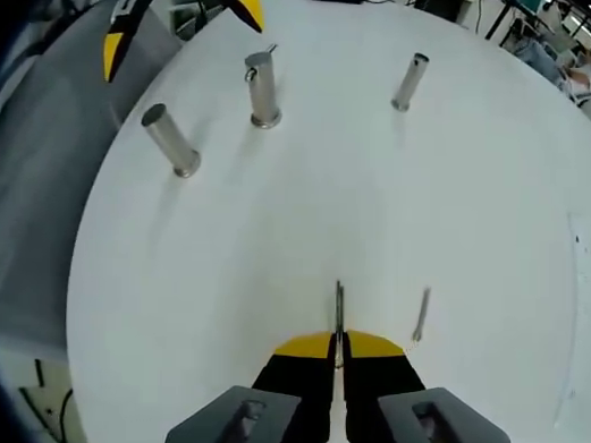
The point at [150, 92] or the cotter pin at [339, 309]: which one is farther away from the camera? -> the point at [150, 92]
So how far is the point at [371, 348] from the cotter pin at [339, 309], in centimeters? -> roughly 6.0 centimeters
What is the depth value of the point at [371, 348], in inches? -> roughly 3.3 inches
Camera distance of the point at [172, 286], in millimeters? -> roughly 154 millimeters
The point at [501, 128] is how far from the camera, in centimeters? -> roughly 19.6 centimeters
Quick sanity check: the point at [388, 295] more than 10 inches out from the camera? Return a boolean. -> false
